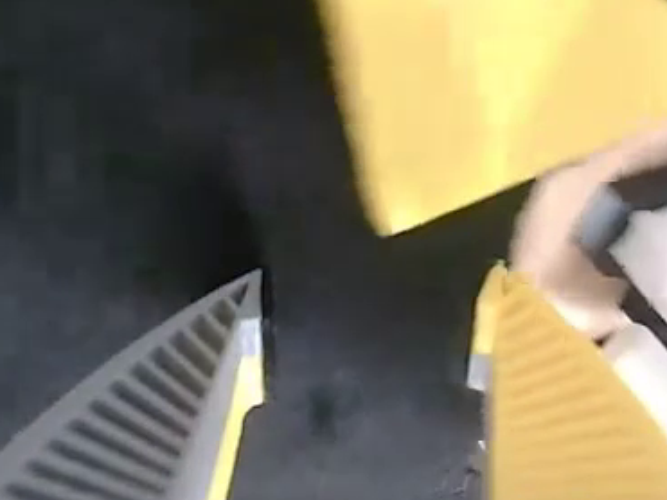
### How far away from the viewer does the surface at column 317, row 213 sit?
13.3 centimeters

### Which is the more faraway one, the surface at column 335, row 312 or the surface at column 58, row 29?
The surface at column 335, row 312

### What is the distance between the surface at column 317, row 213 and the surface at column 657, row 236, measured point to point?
6.6 centimeters

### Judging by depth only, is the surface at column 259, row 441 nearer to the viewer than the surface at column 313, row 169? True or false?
False

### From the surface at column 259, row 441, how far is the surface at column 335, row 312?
3.4 centimeters

